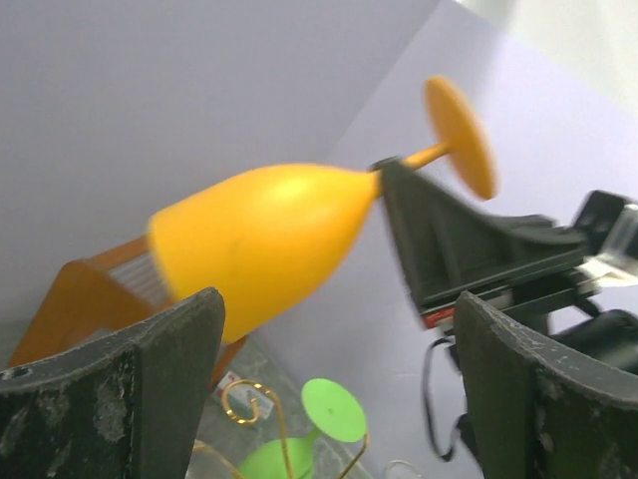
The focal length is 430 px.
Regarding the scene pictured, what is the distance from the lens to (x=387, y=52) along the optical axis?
89.1cm

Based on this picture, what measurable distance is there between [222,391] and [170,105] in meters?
0.505

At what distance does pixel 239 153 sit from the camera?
80.2cm

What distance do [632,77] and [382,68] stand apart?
48.5cm

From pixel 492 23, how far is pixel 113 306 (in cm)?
86.7

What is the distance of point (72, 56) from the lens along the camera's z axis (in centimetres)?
50.7

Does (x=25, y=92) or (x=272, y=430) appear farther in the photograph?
(x=272, y=430)

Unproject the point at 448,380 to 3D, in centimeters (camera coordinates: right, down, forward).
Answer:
(26.7, 29.1, 86.4)

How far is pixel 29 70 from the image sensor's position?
19.20 inches

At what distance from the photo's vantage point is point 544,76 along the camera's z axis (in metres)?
0.789

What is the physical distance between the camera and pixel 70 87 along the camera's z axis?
526 millimetres

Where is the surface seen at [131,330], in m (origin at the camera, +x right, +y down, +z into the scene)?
(-0.043, 0.021, 0.103)

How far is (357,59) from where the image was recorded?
0.842m

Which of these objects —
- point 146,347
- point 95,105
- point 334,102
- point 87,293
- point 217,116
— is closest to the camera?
point 146,347

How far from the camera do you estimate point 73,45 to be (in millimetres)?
498

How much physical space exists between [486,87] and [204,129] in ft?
1.812

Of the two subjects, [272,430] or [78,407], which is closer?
[78,407]
